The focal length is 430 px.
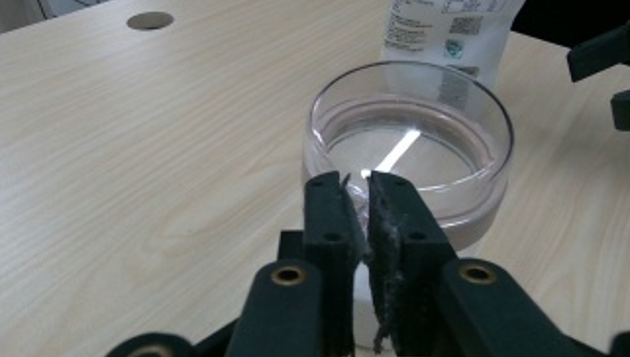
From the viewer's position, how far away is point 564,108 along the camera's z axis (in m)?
0.368

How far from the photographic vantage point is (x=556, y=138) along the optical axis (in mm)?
337

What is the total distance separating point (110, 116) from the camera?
0.333m

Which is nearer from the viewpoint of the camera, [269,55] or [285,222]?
[285,222]

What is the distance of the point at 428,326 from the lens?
0.080 m

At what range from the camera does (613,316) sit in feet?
0.724

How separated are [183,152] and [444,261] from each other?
0.847ft

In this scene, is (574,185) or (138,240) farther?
(574,185)

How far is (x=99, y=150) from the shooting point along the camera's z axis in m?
0.304

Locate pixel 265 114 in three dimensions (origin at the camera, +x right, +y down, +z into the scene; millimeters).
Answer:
(-39, -51, 343)

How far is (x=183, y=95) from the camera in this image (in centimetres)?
35.9

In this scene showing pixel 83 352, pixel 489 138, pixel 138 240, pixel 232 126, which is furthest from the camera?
pixel 232 126

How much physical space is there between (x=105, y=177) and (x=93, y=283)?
84 mm

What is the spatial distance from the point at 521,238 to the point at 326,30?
31.1cm

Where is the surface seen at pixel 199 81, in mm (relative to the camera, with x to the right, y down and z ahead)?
(-102, -86, 377)

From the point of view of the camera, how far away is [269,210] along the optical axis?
0.875 feet

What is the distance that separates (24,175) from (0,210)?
31 millimetres
